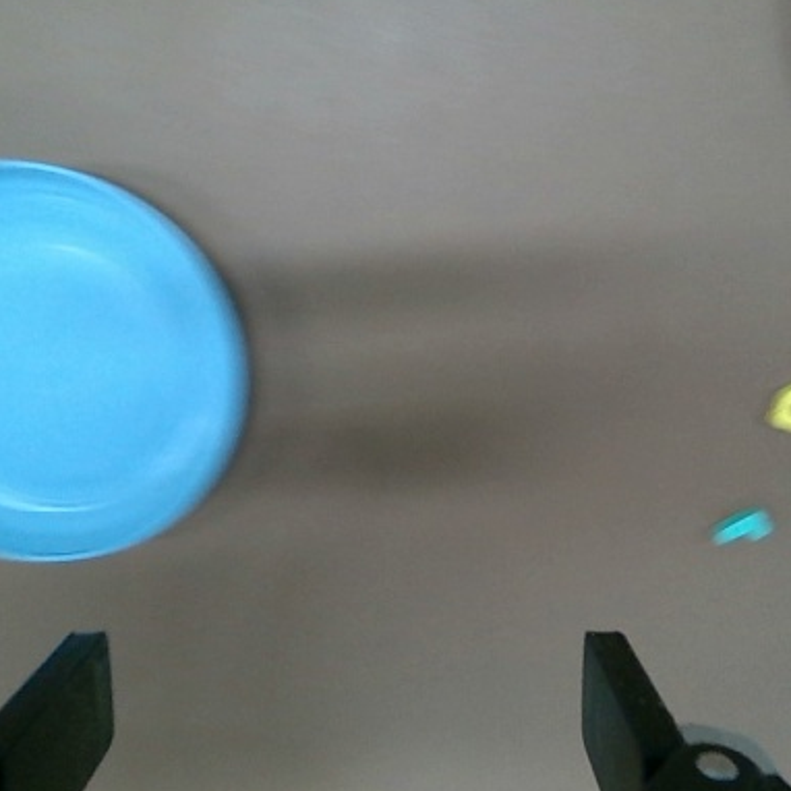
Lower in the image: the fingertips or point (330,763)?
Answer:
Point (330,763).
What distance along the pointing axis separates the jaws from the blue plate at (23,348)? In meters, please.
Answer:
0.235 m.
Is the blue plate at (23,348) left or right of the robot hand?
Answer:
Left.
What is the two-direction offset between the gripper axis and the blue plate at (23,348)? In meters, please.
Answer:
Left 0.176 m and up 0.041 m.
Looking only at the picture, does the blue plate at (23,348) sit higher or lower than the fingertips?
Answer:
Higher.
